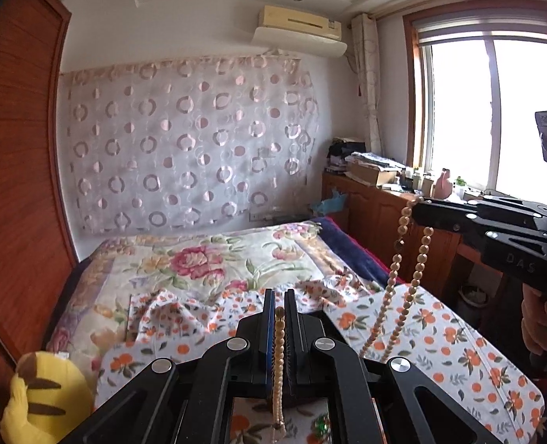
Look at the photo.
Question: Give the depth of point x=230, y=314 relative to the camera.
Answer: Approximately 797 mm.

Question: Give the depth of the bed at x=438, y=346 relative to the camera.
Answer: Approximately 320 mm.

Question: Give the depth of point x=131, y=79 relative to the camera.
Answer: Approximately 1500 mm.

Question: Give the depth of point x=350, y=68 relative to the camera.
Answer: Approximately 2108 mm.

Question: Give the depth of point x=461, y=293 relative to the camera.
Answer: Approximately 1209 mm.

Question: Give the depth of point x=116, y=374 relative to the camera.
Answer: Approximately 269 mm.

